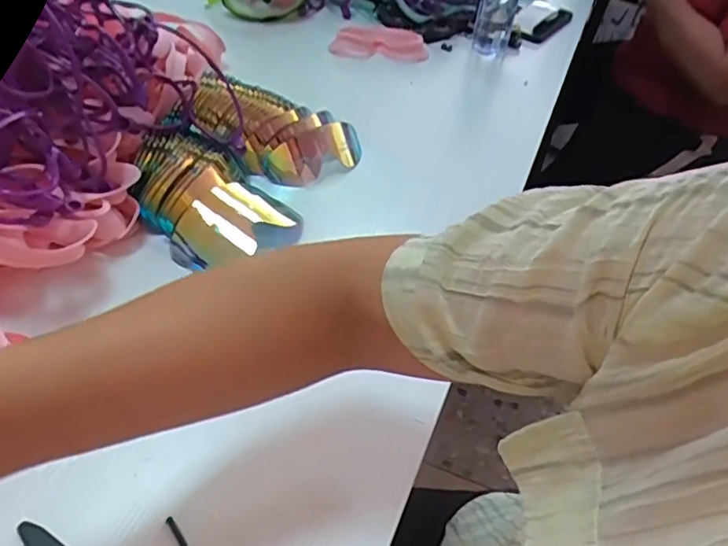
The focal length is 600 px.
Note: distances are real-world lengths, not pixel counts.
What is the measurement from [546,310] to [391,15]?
2.681ft

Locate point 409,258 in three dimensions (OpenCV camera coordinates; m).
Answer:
(0.025, -0.008, 0.318)

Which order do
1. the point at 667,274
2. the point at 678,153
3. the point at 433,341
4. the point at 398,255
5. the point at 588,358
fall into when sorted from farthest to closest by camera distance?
1. the point at 678,153
2. the point at 398,255
3. the point at 433,341
4. the point at 588,358
5. the point at 667,274

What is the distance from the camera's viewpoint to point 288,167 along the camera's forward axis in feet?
2.23

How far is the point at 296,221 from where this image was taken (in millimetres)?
594

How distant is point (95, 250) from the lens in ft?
1.78

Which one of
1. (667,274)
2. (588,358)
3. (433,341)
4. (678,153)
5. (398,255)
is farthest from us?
(678,153)

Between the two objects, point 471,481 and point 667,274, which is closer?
point 667,274

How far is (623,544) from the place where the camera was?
24.0 centimetres

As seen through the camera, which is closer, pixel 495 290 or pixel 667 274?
pixel 667 274

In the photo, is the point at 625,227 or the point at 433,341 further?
the point at 433,341

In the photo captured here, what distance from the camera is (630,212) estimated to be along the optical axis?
0.802 ft

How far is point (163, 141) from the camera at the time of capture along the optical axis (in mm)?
593

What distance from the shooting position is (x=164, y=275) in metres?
0.53

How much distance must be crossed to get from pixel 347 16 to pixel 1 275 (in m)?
0.70

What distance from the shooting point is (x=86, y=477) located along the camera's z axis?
397 millimetres

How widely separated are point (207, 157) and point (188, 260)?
119mm

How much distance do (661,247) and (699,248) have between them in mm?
13

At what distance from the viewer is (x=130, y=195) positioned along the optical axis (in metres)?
0.56

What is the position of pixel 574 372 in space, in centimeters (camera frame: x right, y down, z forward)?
(9.6, 4.5, 27.2)

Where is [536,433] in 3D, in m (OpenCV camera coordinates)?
(0.084, 0.078, 0.289)

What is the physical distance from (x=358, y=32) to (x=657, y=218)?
715 mm
